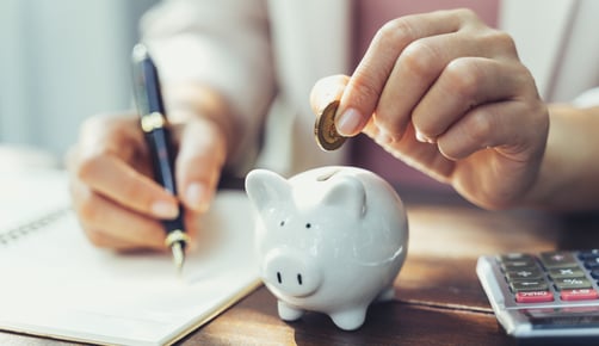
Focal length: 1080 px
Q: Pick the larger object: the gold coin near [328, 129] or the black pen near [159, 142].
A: black pen
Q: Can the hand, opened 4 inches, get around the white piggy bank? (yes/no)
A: yes
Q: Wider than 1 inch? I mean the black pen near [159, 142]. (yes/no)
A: no
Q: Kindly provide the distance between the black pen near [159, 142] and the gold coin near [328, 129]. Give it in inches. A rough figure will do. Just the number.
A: 8
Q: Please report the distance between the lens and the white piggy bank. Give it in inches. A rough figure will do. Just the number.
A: 19
